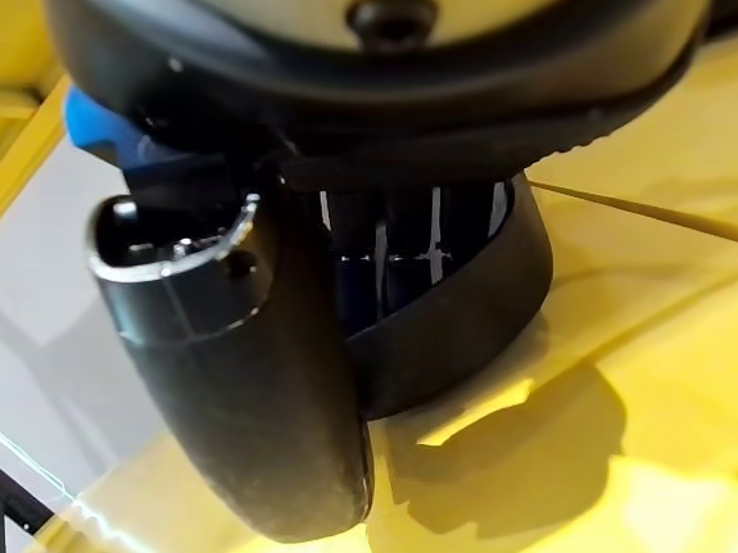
Prompt: How far back from the lens is point 281,382? Roughly is fine.
Response: Its depth is about 6 centimeters.

Prompt: Estimate the extra distance from the camera to point 326,481 compared with point 221,5. Roughly is fine.
Response: Point 326,481 is farther by 3 centimeters.

Prompt: camera to point 657,485 distance pls
Roughly is fine.
Response: Maybe 8 centimeters.

Prompt: Give me the range from the camera to point 375,171. Roughly is fine.
Response: It's 7 centimeters away.

Prompt: What's the depth to point 299,359? Roughly is fine.
Response: Around 6 centimeters.

